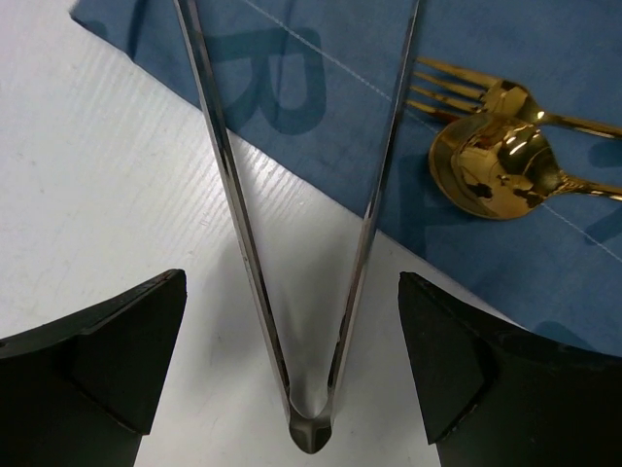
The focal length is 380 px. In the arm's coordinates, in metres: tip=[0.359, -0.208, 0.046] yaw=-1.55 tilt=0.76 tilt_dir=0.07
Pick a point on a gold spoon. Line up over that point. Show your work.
Gold spoon: at (496, 175)
Going straight down, the gripper lands at: (296, 262)
Error right in the image ≈ 0.080 m
Error up in the image ≈ 0.040 m
Image right, in the arm's axes = (cos(yaw), sin(yaw)) = (cos(-1.55), sin(-1.55)) = (0.021, -1.000)
Image up, in the arm's axes = (-sin(yaw), cos(yaw)) = (1.000, 0.021)
Move = error right · image right + error up · image up = 0.080 · (0.021, -1.000) + 0.040 · (1.000, 0.021) = (0.042, -0.079) m
New position = tip + move = (0.359, -0.208) + (0.042, -0.079) = (0.401, -0.287) m
Distance to move = √(0.042² + (-0.079)²) = 0.089 m
Lined up to begin with (within 0.02 m)? 0.089 ≥ 0.02, so no
